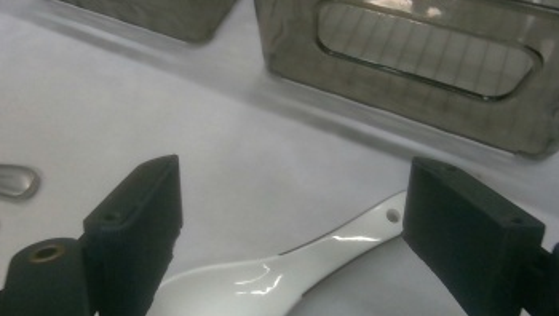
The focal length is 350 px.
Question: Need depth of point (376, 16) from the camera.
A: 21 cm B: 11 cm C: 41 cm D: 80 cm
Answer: A

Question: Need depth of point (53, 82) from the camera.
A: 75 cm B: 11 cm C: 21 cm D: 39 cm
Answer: C

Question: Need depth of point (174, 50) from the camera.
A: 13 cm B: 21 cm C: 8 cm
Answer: B

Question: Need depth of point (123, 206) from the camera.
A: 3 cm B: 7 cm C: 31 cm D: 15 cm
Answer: B

